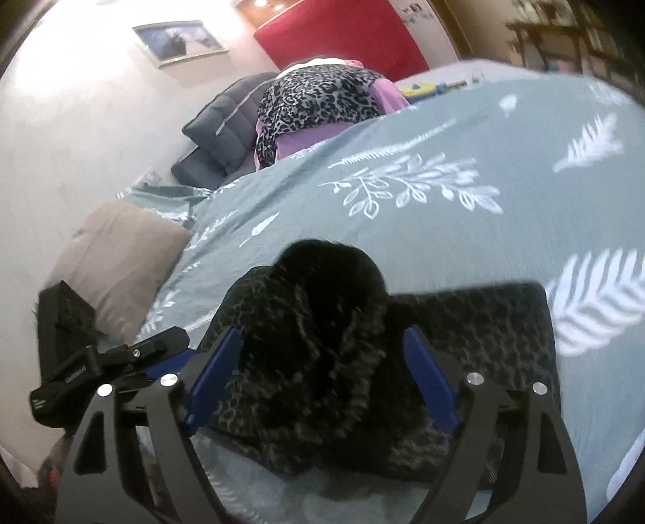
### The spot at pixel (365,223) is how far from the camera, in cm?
Around 35.3 cm

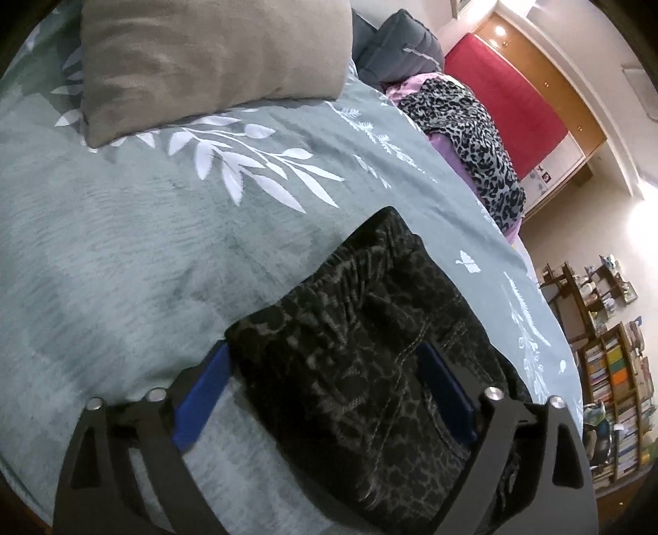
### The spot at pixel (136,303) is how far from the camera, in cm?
Around 8.6 cm

